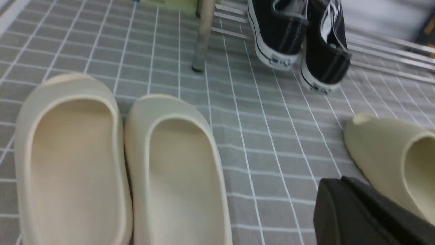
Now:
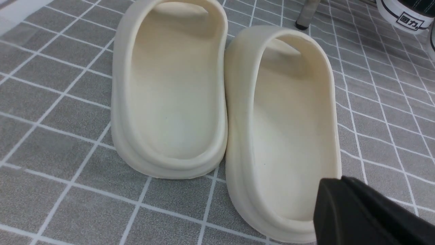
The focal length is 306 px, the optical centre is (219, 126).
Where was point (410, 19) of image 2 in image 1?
[278, 60]
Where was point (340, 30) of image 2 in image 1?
[234, 63]
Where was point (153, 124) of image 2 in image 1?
[61, 229]
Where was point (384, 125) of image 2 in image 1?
[274, 156]
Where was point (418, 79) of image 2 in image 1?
[302, 98]
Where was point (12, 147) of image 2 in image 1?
out of view
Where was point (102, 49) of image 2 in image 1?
[4, 150]
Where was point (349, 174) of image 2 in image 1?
[244, 217]
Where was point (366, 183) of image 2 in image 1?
[258, 219]
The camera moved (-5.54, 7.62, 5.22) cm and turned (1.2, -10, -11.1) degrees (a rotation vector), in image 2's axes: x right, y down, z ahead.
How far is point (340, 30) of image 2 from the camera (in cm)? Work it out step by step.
In image 1: (234, 63)
Lens distortion: small
With the camera's turn undone = (234, 63) rotated by (-1.2, 10, 11.1) degrees = (300, 77)
Parallax in y = 77 − 30 = 47 px
Pixels from centre = 77 − 126 = -49 px
Depth = (focal length × move down − pixels from centre × move ahead) ÷ parallax = (306 × 7.62 − (-49) × 5.22) ÷ 47 = (2331.72 − (-255.78)) ÷ 47 = 2587.5 ÷ 47 = 55.1 cm
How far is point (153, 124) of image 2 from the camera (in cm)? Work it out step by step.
In image 1: (61, 229)
Lens distortion: small
With the camera's turn undone = (61, 229) rotated by (-1.2, 10, 11.1) degrees = (107, 203)
Parallax in y = 203 − 124 = 79 px
Pixels from centre = 203 − 126 = 77 px
Depth = (focal length × move down − pixels from centre × move ahead) ÷ parallax = (306 × 7.62 − 77 × 5.22) ÷ 79 = (2331.72 − 401.94) ÷ 79 = 1929.78 ÷ 79 = 24.4 cm
